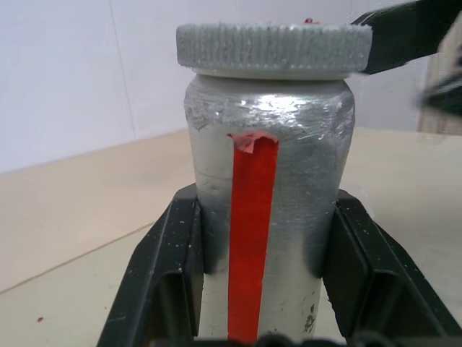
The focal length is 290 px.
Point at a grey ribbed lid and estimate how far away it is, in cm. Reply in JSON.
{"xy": [242, 47], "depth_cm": 5.7}
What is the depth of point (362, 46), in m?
0.059
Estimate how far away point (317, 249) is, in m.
0.075
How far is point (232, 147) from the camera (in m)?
0.063
